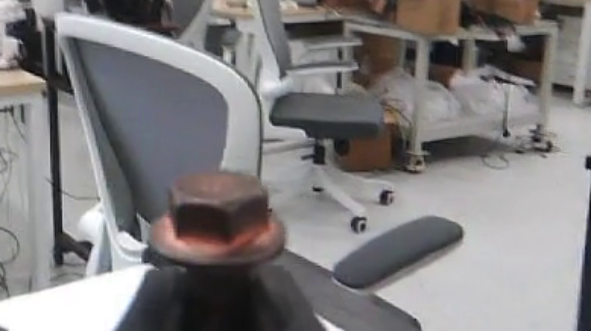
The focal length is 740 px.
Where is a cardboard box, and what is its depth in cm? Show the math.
Location: (429, 11)
Endpoints: (397, 11), (459, 11)
Span in pixels = 459 - 397 = 62 px
True span ≈ 28.9 cm
Depth = focal length × true span / span in pixels = 740 × 28.9 / 62 = 344.9 cm
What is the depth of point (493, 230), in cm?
294.2
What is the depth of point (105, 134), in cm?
139.0
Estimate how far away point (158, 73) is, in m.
1.11
